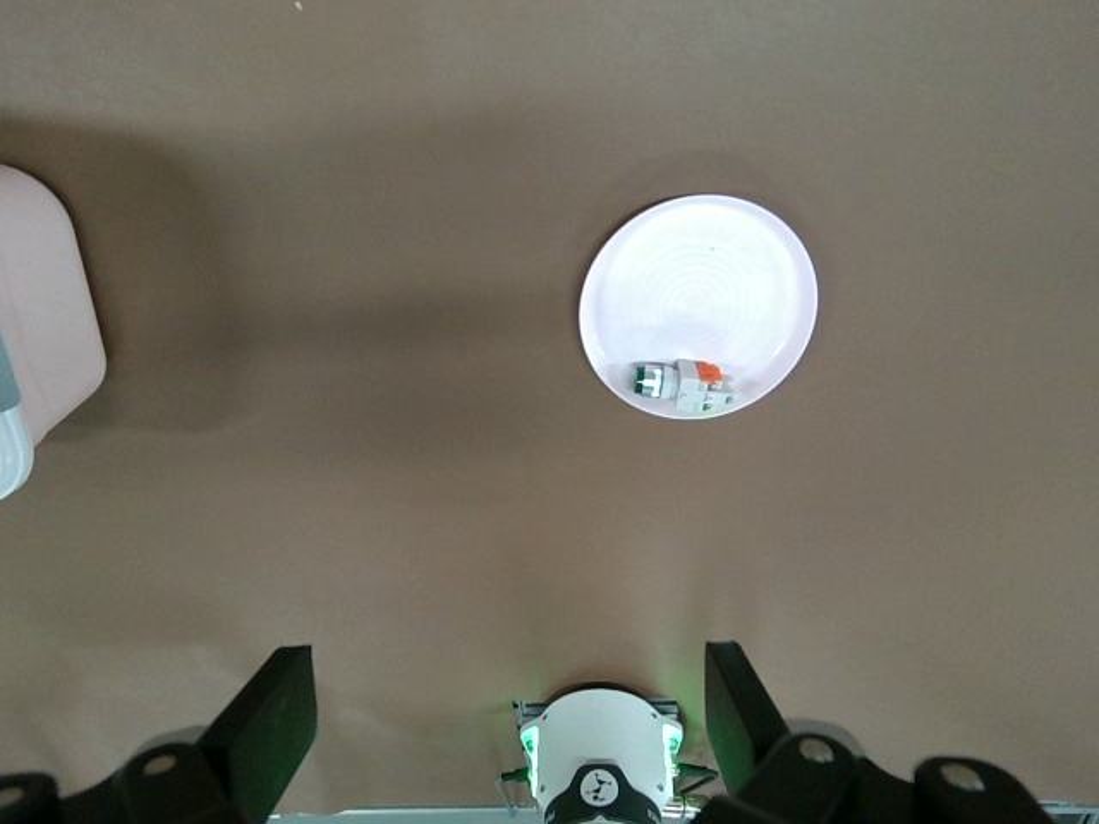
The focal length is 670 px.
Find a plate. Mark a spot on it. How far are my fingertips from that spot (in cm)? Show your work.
Where the fingertips would meet: pixel (509, 656), depth ≈ 16.4 cm
Plate: pixel (704, 278), depth ≈ 52.2 cm
Ahead = object depth − fingertip depth = 52.2 − 16.4 = 35.8 cm
Right of the fingertips ≈ 13.0 cm
Down from the fingertips ≈ -16.7 cm
Total distance = √(ahead² + right² + down²) = √(35.8² + 13.0² + (-16.7)²) = 41.6 cm
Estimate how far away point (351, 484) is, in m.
0.63
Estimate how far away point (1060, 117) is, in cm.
46.1
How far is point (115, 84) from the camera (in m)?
0.47
